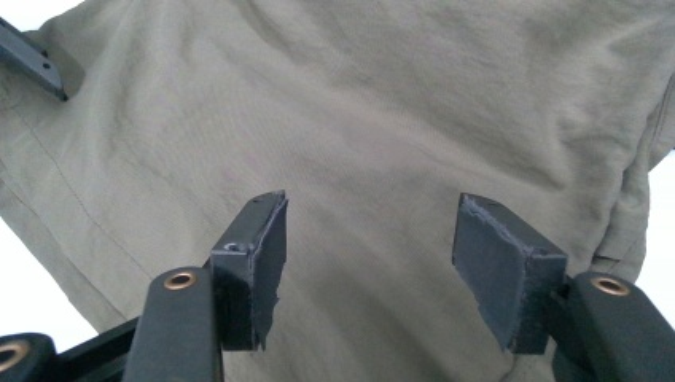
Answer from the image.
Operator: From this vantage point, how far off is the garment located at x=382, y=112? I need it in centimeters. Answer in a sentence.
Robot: The garment located at x=382, y=112 sits 16.5 cm from the camera.
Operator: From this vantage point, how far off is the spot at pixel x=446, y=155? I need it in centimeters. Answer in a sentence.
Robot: The spot at pixel x=446, y=155 sits 15.0 cm from the camera.
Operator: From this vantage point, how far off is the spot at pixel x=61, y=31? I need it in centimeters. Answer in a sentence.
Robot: The spot at pixel x=61, y=31 sits 22.2 cm from the camera.
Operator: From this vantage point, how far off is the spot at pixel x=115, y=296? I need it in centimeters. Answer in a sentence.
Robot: The spot at pixel x=115, y=296 sits 13.6 cm from the camera.
